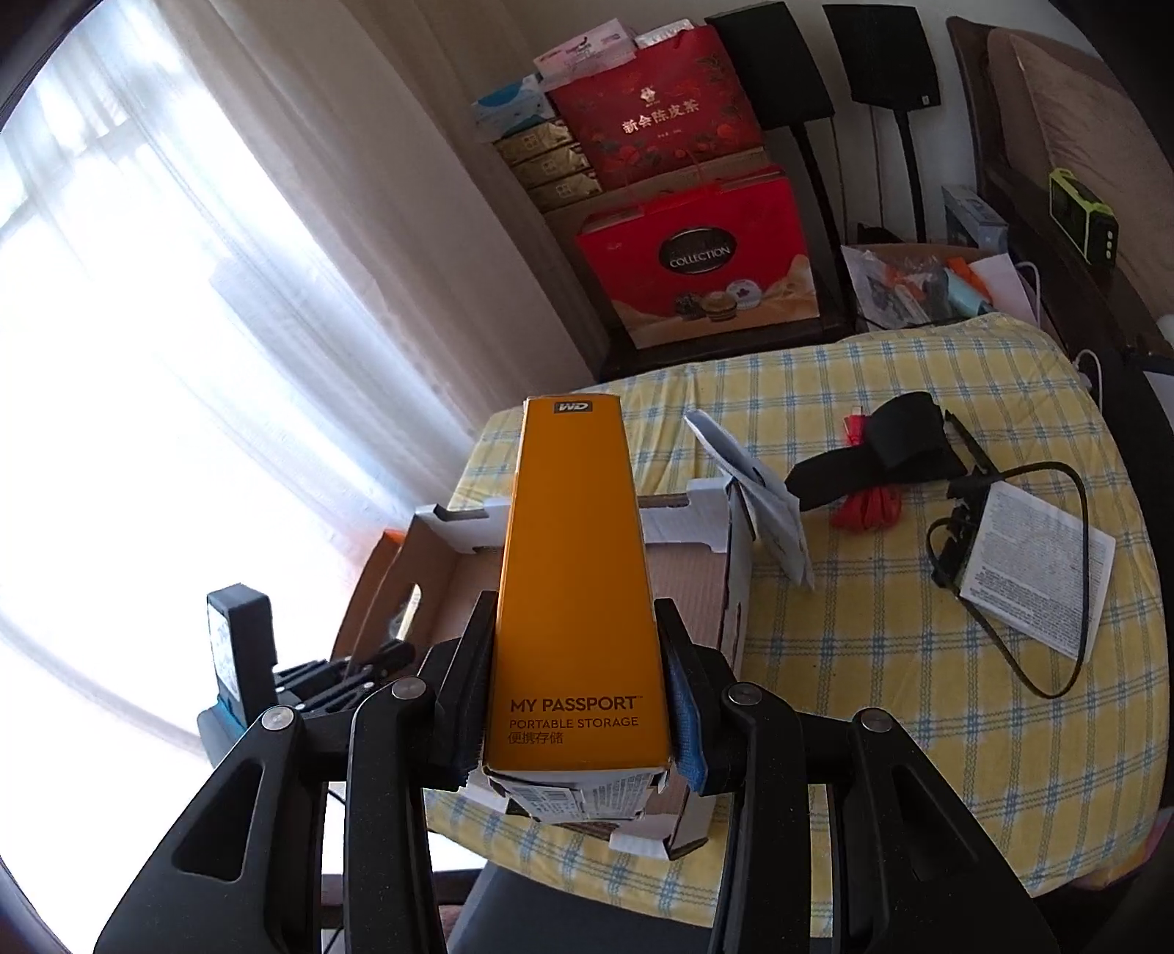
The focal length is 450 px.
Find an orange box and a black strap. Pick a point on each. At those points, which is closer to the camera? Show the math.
Orange box: at (577, 737), depth ≈ 7.9 cm
Black strap: at (907, 448), depth ≈ 20.1 cm
Depths: 7.9 < 20.1
Answer: orange box
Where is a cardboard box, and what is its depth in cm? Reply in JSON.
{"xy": [698, 534], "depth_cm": 25.8}
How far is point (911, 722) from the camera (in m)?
0.16
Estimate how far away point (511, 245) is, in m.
0.54
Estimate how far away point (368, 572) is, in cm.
53.5
